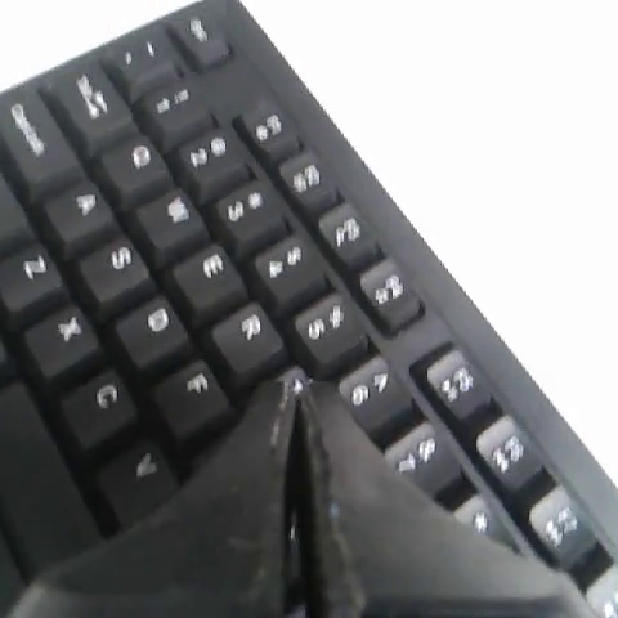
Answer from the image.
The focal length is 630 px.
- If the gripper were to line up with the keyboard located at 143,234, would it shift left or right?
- left
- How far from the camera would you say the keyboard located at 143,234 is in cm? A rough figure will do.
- about 17 cm
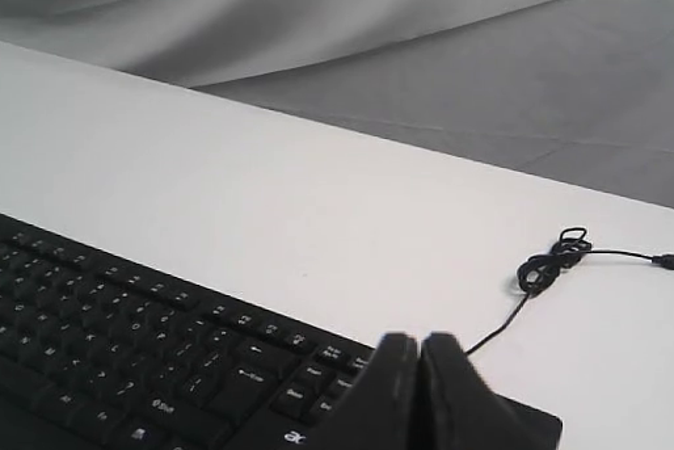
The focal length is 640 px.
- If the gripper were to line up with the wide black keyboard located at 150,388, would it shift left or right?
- left
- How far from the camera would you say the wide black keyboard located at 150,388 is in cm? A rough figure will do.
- about 34 cm
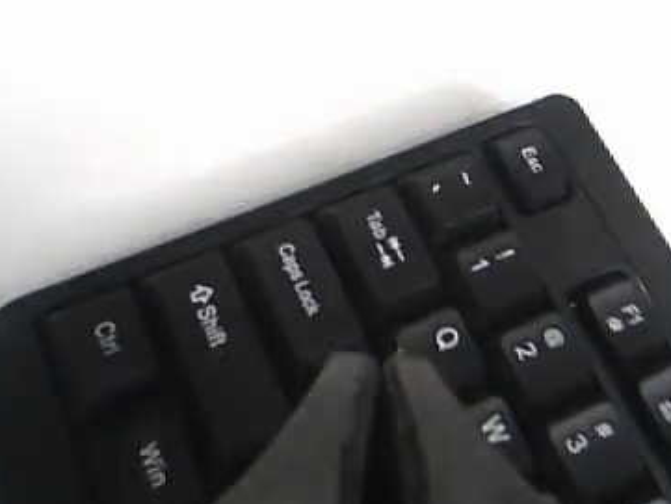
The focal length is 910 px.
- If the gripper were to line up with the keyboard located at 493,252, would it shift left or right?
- right
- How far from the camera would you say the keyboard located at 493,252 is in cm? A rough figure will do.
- about 19 cm
